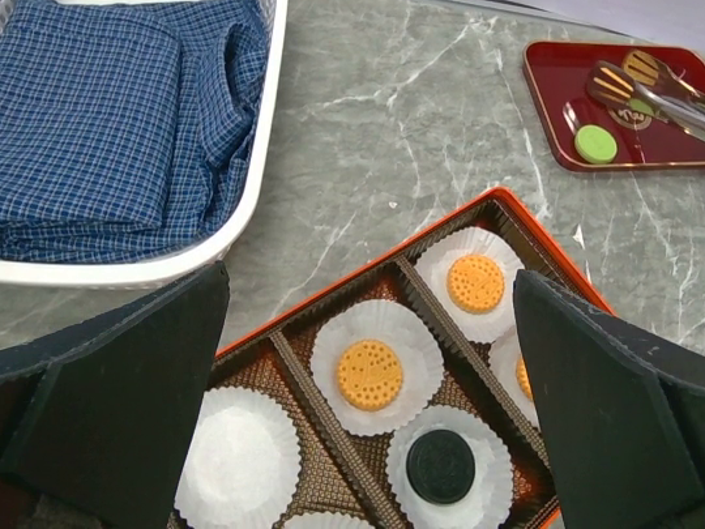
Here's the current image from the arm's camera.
Prompt: If the gripper stays where it is, which is farther from its fingertips, the orange cookie seen at (370, 372) or the blue checked cloth seen at (132, 173)?
1. the orange cookie
2. the blue checked cloth
Response: 2.

Prompt: Across the image, toward the blue checked cloth seen at (132, 173), which way does the black cookie seen at (439, 457) need to go? Left or right?
1. left
2. right
Response: 1.

Prompt: If the robot picked up the black cookie seen at (439, 457) and carried it over to the blue checked cloth seen at (132, 173), would it move up or down in the image?
1. down
2. up
Response: 2.

